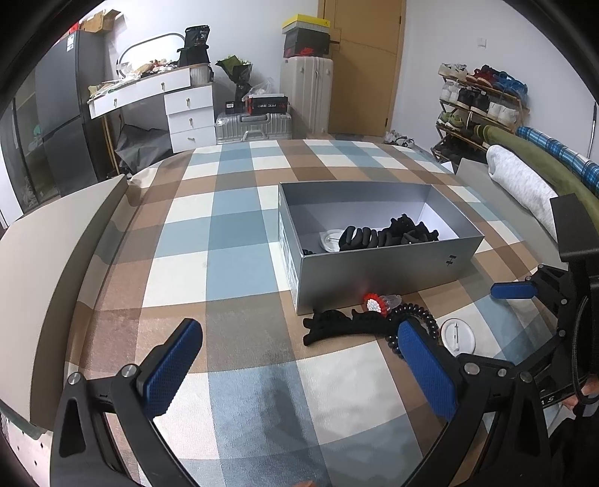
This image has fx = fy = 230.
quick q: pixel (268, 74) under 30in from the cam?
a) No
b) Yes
a
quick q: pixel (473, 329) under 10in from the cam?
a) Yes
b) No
a
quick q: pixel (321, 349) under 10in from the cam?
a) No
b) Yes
b
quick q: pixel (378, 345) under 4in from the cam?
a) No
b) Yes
a
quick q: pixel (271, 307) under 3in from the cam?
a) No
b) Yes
a
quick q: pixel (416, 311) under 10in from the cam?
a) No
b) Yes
b
